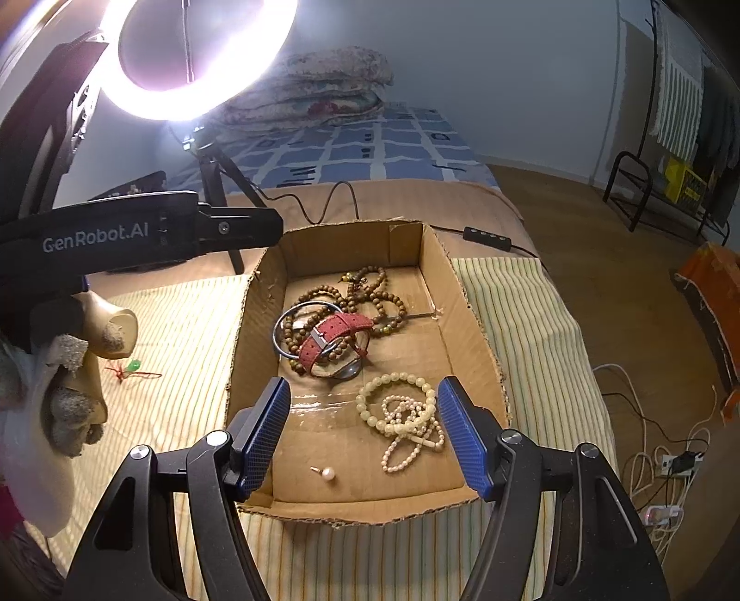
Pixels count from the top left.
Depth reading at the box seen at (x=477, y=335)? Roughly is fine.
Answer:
20 cm
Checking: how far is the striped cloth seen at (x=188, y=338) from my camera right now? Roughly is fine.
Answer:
28 cm
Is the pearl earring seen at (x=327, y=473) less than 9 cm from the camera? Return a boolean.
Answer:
false
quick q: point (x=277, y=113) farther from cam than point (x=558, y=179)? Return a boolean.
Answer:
false
